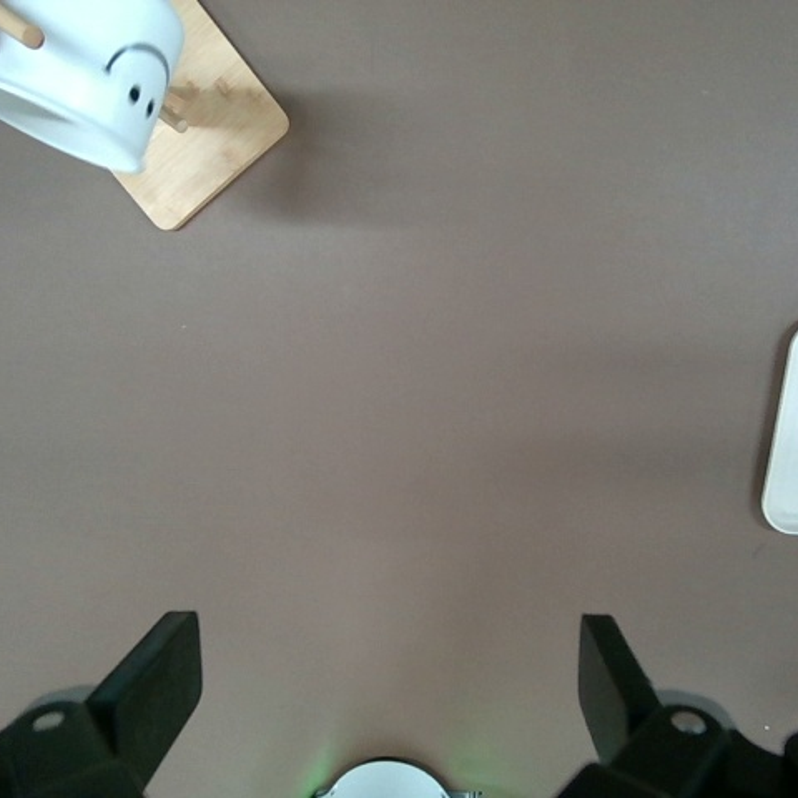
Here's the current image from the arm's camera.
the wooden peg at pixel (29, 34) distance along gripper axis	13 cm
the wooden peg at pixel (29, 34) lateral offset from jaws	left 16 cm
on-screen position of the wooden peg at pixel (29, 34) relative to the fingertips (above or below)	above
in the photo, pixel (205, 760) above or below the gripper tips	below
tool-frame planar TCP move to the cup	left 16 cm, up 20 cm
